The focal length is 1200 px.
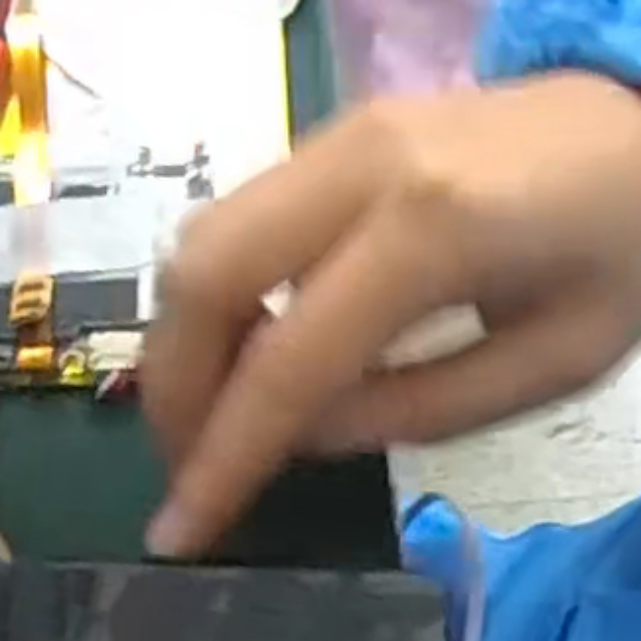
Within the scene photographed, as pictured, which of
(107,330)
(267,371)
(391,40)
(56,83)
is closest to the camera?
(267,371)

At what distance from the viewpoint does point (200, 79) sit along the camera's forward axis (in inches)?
11.47

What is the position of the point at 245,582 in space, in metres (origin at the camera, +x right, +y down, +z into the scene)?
(-0.014, 0.047, 0.215)

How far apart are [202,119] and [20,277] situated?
5.9 cm

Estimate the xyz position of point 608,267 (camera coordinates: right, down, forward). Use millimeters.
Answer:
(51, -9, 220)

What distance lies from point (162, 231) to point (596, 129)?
99 mm

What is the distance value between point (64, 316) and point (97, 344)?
0.41 inches

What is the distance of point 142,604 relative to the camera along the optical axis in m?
0.209

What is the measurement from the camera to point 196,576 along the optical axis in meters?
0.213

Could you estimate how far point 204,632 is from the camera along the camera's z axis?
209 millimetres

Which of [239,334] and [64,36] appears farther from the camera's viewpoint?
[64,36]

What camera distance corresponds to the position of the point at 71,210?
0.271 m

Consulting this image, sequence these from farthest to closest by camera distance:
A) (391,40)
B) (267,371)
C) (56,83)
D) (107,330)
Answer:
(391,40)
(56,83)
(107,330)
(267,371)

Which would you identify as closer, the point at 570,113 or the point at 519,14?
the point at 570,113

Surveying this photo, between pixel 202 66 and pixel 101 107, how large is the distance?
2.7cm

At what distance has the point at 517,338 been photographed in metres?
0.216

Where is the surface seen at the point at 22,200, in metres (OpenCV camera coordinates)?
(-0.069, -0.028, 0.274)

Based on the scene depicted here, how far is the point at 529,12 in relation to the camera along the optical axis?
0.260 m

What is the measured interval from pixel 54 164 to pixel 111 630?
0.386ft

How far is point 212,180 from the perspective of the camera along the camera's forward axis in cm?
27.8

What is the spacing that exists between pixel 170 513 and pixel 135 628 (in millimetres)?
21

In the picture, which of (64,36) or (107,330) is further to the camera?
(64,36)

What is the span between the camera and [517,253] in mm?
207
